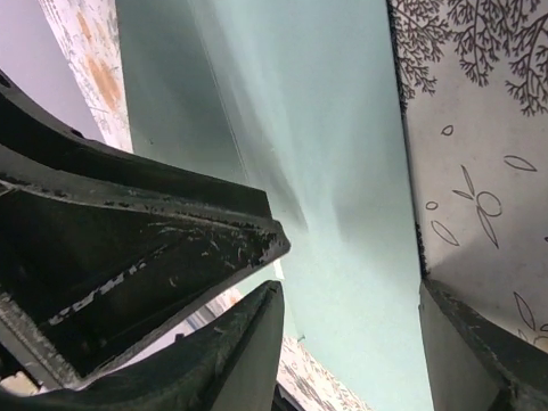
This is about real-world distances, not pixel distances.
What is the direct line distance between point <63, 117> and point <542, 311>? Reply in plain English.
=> Somewhere around 610 mm.
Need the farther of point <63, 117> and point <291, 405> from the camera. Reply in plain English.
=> Point <63, 117> is more distant.
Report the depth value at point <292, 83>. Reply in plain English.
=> Looks like 157 mm.
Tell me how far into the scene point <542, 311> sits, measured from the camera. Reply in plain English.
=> Looks like 107 mm.
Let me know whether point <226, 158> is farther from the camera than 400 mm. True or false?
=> false
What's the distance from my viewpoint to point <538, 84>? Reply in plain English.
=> I'd say 84 mm.
